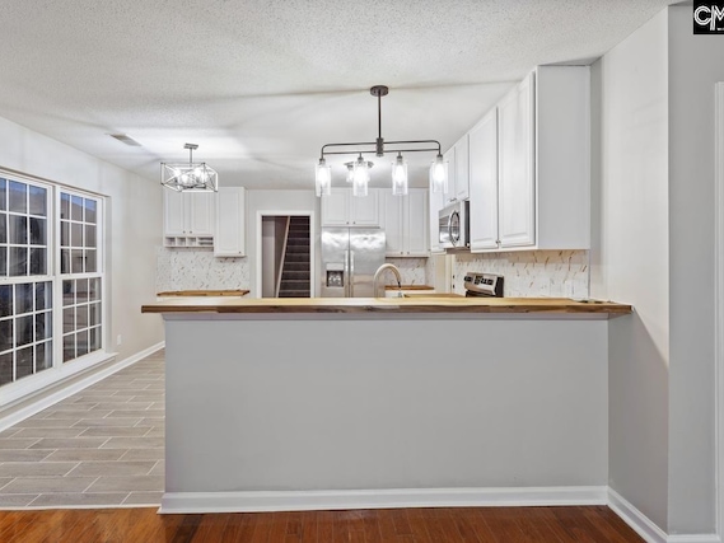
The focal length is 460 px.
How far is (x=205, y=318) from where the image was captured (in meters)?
2.26

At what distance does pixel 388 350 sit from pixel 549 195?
1.20 m

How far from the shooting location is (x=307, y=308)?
2172 mm

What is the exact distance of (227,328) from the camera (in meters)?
2.28

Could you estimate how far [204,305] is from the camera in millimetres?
2177

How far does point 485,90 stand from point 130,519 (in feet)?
10.1

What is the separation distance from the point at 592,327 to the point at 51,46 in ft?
10.1

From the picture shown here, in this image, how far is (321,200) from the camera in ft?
20.8

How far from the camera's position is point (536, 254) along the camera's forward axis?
3167 mm

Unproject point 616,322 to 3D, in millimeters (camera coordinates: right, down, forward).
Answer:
(1265, 254, 2297)

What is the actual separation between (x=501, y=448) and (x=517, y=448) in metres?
0.08

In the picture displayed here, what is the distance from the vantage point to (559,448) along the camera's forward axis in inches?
93.6

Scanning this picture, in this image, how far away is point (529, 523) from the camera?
2.20 metres

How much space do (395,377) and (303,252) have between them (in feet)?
22.1

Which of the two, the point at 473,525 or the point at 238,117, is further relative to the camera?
the point at 238,117

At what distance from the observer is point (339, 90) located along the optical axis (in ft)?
9.26

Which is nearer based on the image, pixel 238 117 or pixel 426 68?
pixel 426 68

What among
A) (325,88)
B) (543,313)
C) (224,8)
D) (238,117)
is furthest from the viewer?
(238,117)

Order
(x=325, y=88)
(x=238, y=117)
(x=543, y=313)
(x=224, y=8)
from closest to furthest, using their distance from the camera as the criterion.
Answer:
(x=224, y=8)
(x=543, y=313)
(x=325, y=88)
(x=238, y=117)

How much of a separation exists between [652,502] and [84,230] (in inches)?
201

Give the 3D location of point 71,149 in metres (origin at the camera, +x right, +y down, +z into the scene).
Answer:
(-2.73, -1.15, 4.22)

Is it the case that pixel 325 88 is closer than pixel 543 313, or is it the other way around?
pixel 543 313

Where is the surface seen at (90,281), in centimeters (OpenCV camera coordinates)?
(-287, 11, 474)
